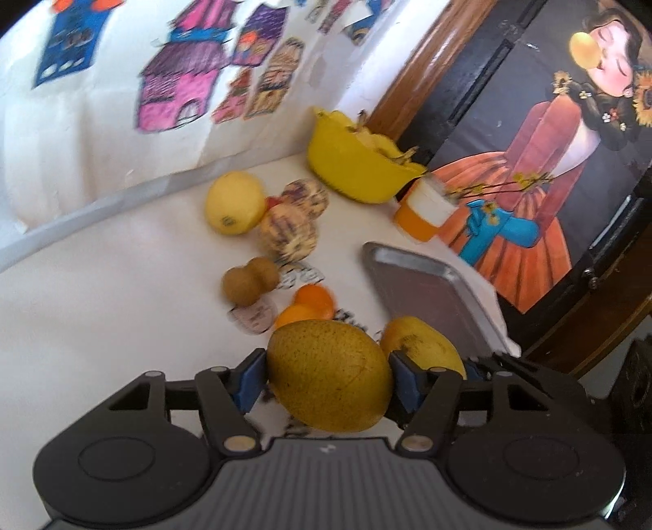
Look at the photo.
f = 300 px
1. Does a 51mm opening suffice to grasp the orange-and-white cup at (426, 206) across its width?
No.
